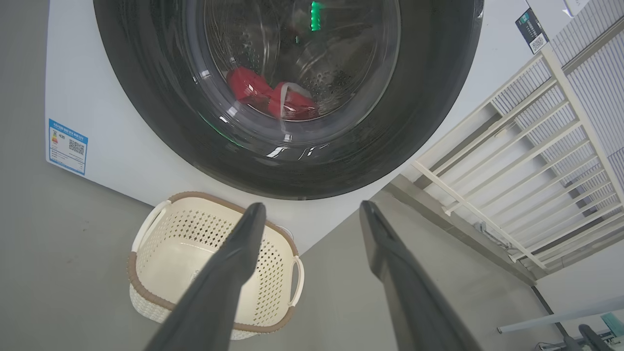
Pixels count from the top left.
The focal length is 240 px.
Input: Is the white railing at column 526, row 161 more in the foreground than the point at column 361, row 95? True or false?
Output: False
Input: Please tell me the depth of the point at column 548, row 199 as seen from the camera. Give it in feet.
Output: 5.7 feet
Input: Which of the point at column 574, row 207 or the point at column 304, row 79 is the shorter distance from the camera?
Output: The point at column 304, row 79
